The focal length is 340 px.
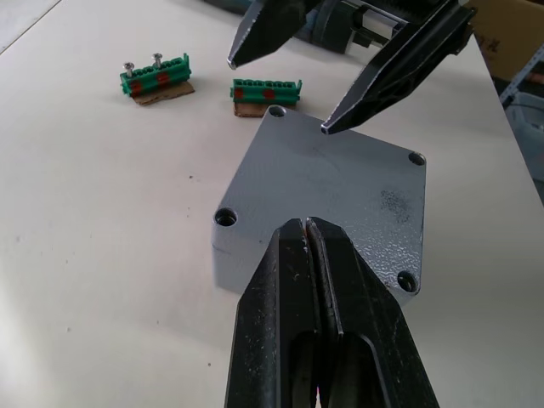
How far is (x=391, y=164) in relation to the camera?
14.7 cm

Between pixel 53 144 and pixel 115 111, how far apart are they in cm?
4.3

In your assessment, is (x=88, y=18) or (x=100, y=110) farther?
(x=88, y=18)

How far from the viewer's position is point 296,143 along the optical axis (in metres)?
0.147

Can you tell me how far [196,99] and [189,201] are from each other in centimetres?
8.9

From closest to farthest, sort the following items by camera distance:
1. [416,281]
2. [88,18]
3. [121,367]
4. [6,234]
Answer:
1. [416,281]
2. [121,367]
3. [6,234]
4. [88,18]

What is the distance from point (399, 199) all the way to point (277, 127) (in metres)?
0.062

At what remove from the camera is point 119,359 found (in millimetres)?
138

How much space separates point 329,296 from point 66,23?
31.0 cm

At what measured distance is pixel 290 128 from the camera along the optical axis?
151 millimetres

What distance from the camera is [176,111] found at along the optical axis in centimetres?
22.7

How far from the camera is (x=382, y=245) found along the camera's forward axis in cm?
12.1

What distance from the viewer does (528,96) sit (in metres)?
1.158

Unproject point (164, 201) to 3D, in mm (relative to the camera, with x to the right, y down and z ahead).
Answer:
(-60, -1, 184)

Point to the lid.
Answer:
(327, 191)

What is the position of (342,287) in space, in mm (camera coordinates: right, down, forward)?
(13, 16, 65)

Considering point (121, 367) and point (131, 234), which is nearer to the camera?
point (121, 367)

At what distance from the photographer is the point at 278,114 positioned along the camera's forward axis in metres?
0.159
